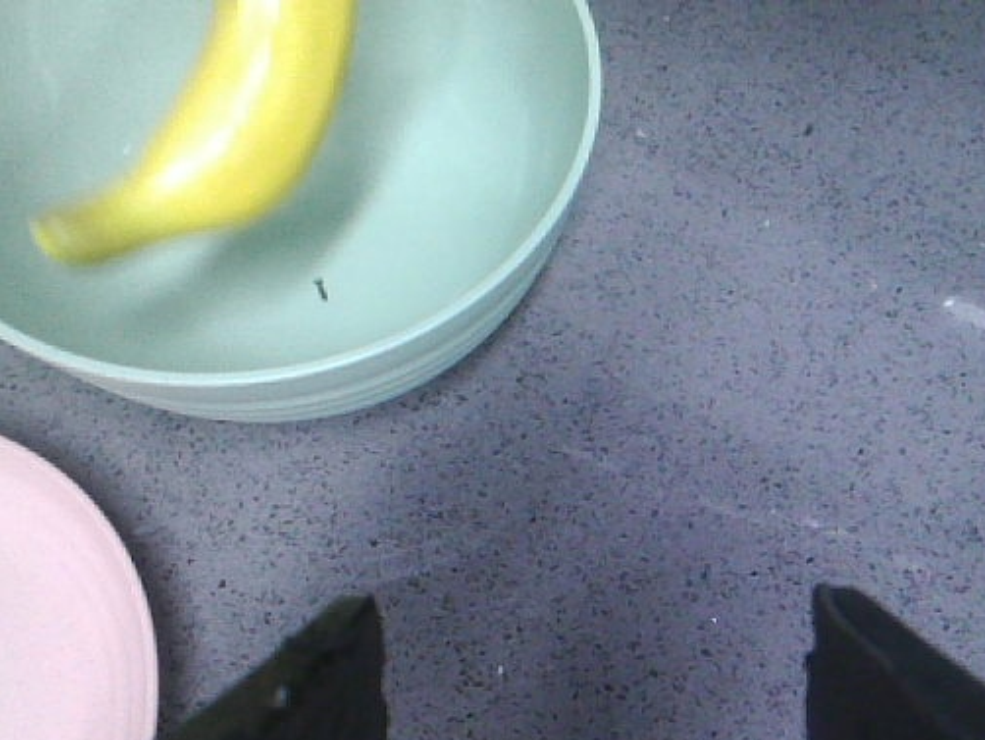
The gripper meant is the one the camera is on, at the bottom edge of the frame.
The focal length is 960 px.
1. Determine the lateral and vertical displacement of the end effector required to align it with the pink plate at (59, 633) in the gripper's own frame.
Move 15.4 centimetres left and 8.3 centimetres down.
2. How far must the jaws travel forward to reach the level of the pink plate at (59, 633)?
15.1 centimetres.
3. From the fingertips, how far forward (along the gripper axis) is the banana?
Close to 15.3 centimetres.
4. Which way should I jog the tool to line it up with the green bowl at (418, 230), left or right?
For the green bowl, it's left.
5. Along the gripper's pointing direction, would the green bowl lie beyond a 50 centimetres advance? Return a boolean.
False
